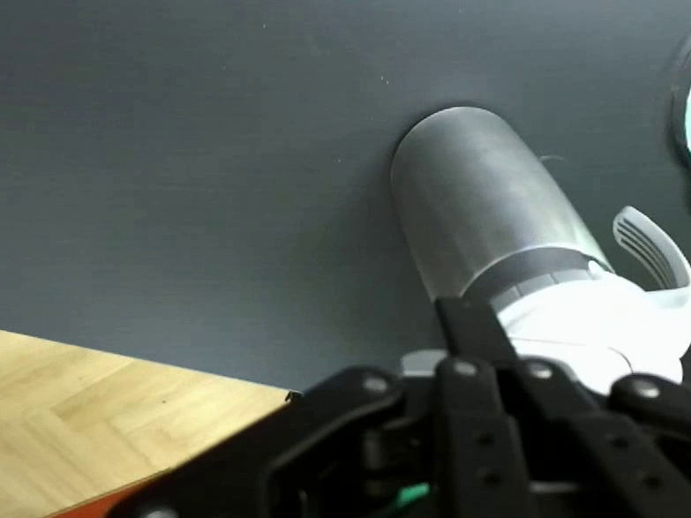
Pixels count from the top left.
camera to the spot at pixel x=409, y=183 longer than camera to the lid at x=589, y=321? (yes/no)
Yes
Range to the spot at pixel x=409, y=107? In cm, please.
44.5 centimeters
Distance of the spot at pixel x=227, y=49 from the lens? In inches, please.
16.6 inches
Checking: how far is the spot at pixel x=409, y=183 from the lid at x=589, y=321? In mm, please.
183 millimeters
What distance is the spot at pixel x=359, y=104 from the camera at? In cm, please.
44.2 centimeters
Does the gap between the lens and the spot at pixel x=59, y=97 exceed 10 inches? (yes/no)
Yes
